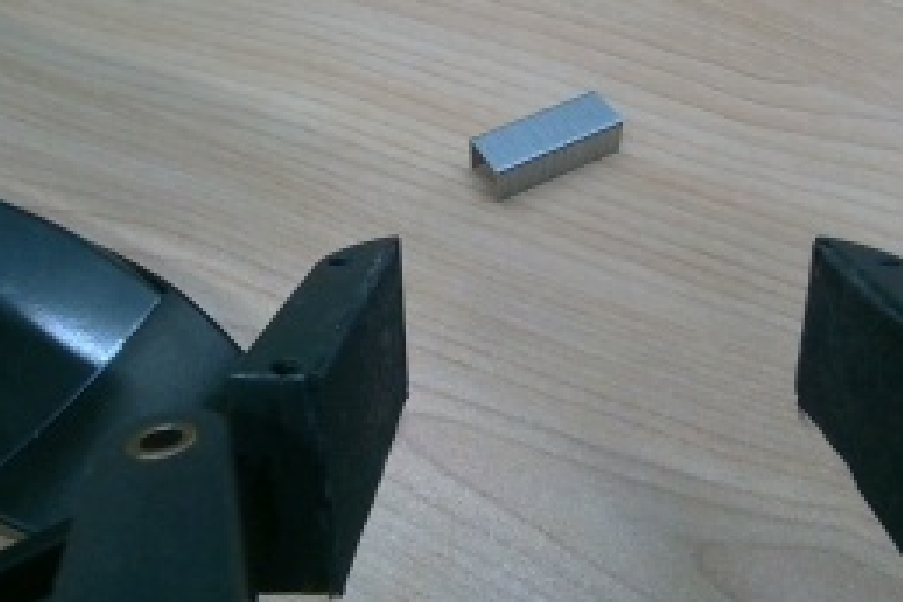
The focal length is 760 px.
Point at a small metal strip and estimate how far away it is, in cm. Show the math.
Location: (572, 134)
Edges: (480, 172), (619, 113)
Span in pixels = sqrt((619 - 480)^2 + (172 - 113)^2) = 151 px
Actual span ≈ 3.7 cm
Distance = focal length * actual span / span in pixels = 760 * 3.7 / 151 = 18.6 cm
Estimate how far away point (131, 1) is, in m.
0.218
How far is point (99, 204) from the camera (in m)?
0.173
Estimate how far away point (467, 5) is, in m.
0.222
